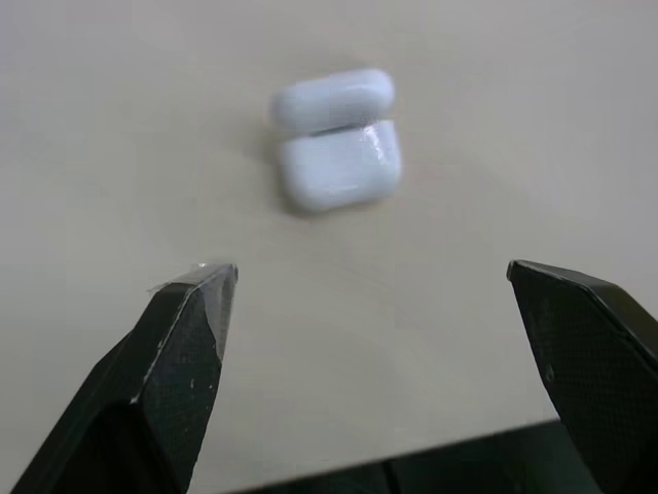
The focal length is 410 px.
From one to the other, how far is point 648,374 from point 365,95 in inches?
5.05

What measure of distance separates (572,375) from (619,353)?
0.045ft

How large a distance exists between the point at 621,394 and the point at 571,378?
0.040 feet

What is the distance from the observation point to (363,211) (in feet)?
0.55

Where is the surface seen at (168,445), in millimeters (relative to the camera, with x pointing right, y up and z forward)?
(-25, -30, 62)

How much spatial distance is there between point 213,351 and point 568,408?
2.76 inches

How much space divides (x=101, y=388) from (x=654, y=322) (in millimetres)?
86

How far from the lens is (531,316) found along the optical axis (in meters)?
0.09

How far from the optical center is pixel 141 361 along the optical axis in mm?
61

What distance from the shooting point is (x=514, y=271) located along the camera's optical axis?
99 mm

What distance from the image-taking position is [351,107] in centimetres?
15.7

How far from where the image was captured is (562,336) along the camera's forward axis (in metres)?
0.08

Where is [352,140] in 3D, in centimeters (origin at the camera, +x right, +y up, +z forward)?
(1.0, 4.4, 16.3)

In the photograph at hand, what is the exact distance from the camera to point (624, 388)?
0.06 meters

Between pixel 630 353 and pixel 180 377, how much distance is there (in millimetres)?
72

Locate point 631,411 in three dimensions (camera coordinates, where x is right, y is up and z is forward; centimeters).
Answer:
(4.7, -2.5, 6.2)

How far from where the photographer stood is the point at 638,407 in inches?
2.38

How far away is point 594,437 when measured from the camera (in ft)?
0.23
